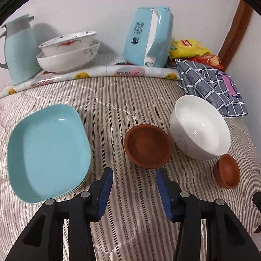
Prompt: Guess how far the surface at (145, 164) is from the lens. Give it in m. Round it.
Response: 0.16 m or so.

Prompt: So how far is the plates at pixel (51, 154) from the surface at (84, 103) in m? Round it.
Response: Straight line: 0.12 m.

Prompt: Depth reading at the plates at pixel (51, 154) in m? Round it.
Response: It's roughly 0.16 m from the lens.

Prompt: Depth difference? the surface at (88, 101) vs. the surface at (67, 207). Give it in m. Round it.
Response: By about 0.18 m.

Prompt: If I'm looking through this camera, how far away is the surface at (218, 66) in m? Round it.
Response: About 0.31 m.

